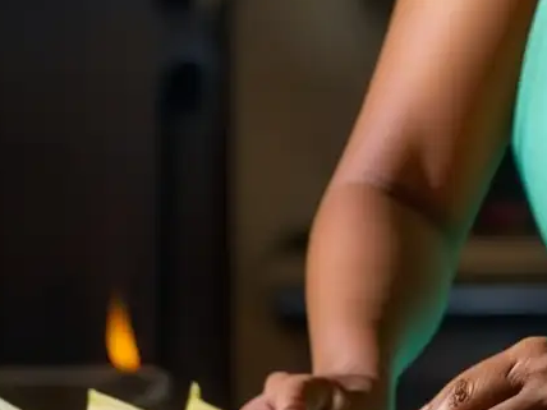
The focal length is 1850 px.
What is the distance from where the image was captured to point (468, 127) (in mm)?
1896

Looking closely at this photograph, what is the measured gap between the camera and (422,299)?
73.7 inches

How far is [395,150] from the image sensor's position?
190cm

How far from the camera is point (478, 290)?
4.13 metres

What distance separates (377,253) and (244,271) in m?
2.45

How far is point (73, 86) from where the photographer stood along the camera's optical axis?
435 centimetres

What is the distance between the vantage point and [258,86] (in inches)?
173

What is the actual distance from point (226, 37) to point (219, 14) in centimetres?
6

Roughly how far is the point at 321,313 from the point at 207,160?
2.57m

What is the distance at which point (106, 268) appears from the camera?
4380mm

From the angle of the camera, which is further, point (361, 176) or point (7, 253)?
point (7, 253)

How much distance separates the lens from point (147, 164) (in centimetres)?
437

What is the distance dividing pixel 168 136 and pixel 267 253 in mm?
366

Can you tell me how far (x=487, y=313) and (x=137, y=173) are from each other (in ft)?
2.92

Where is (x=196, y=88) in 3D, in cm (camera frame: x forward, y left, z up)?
(438, 18, 27)

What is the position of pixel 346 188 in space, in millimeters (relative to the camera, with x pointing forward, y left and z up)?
(1912, -76, 17)

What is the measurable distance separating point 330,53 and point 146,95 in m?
0.44

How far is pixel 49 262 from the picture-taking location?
14.5 ft

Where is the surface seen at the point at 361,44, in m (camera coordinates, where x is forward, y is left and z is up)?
(4.39, -0.21, 0.38)

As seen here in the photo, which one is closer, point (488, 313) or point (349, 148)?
point (349, 148)

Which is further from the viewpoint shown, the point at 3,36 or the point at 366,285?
the point at 3,36
